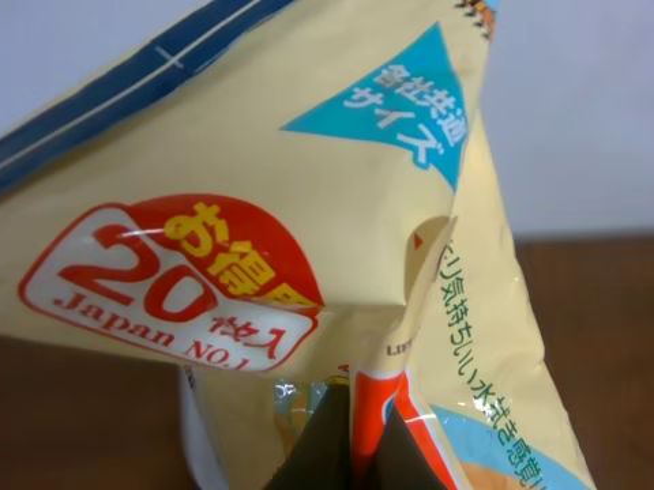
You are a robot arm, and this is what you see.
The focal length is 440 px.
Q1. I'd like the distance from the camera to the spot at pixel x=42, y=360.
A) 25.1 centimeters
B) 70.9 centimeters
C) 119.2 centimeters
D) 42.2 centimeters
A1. A)

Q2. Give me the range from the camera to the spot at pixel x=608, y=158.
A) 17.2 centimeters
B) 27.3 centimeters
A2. B)

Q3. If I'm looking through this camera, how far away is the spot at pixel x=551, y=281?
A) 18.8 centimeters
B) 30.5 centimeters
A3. B)

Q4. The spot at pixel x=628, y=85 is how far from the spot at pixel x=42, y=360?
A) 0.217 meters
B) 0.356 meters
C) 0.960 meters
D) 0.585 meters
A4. B)

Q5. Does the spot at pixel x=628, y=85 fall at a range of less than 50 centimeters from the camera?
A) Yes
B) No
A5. A)

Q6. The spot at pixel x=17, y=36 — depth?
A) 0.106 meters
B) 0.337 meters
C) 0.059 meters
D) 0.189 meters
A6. D)

